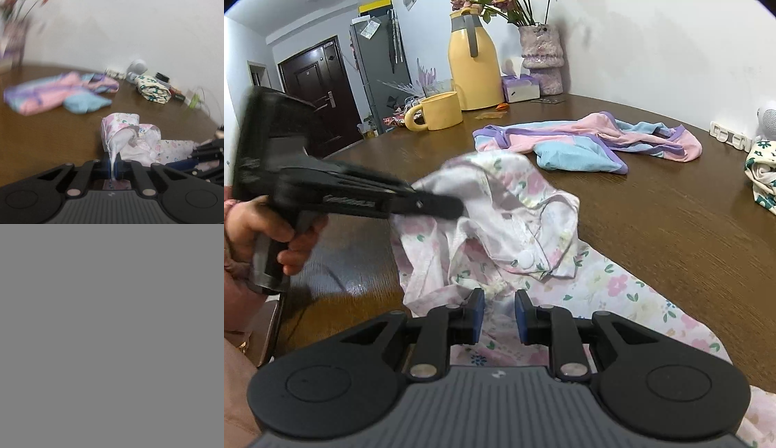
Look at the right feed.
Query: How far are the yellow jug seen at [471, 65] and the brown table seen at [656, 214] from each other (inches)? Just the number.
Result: 23.7
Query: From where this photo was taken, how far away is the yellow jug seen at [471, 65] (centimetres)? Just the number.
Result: 58.1
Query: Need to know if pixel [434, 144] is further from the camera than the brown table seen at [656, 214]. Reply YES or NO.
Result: YES.
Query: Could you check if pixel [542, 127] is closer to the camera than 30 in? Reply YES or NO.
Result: YES.
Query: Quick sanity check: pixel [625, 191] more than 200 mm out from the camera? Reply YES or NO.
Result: YES.
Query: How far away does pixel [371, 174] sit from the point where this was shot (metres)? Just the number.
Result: 0.210
